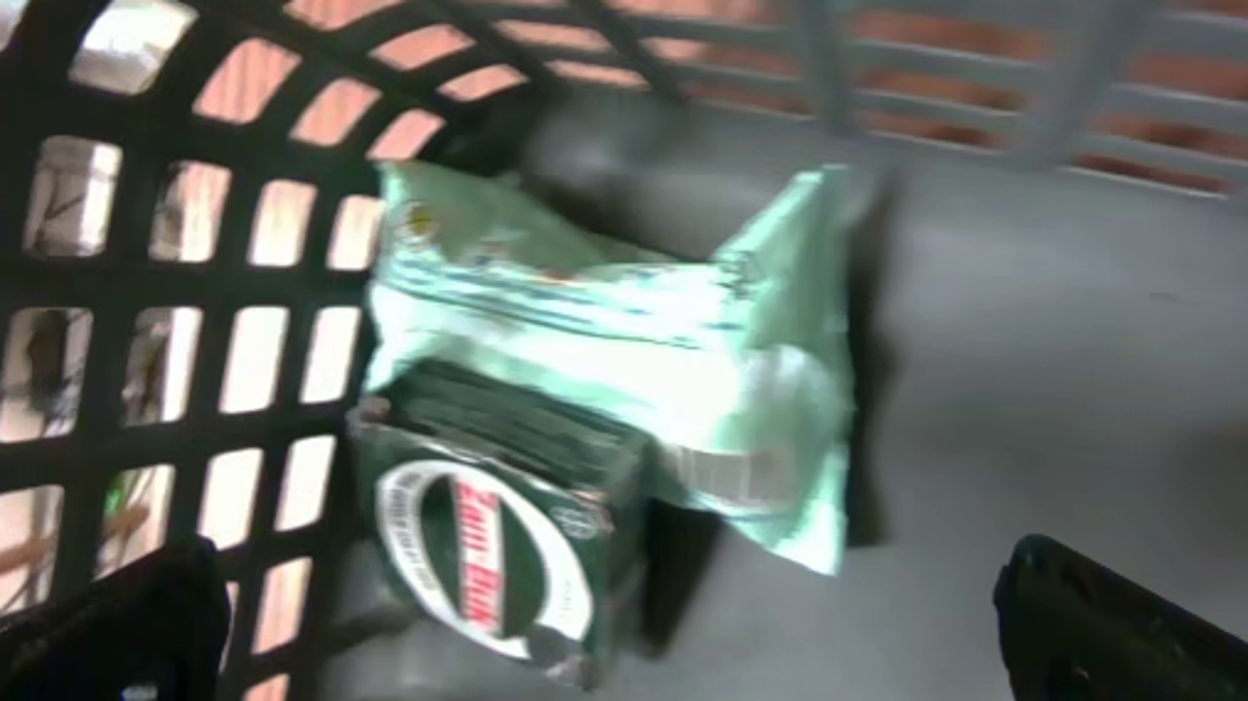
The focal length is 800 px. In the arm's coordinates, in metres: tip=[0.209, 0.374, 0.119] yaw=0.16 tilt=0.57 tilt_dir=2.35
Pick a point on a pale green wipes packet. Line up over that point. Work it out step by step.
Pale green wipes packet: pixel (692, 348)
Spot straight below the gripper: (718, 472)
Error right in the picture ≈ -0.003 m
Error up in the picture ≈ 0.025 m
Picture right, in the arm's axes = (cos(yaw), sin(yaw)) = (cos(0.16), sin(0.16)) = (0.987, 0.159)
Picture up, in the arm's axes = (-sin(yaw), cos(yaw)) = (-0.159, 0.987)
Move = error right × picture right + error up × picture up = -0.003 × (0.987, 0.159) + 0.025 × (-0.159, 0.987) = (-0.007, 0.024) m
Goal = tip + move = (0.209, 0.374) + (-0.007, 0.024) = (0.202, 0.398) m
Length of the move = √((-0.007)² + 0.024²) = 0.025 m
Lined up before moving (within 0.02 m)? 0.025 ≥ 0.02, so no
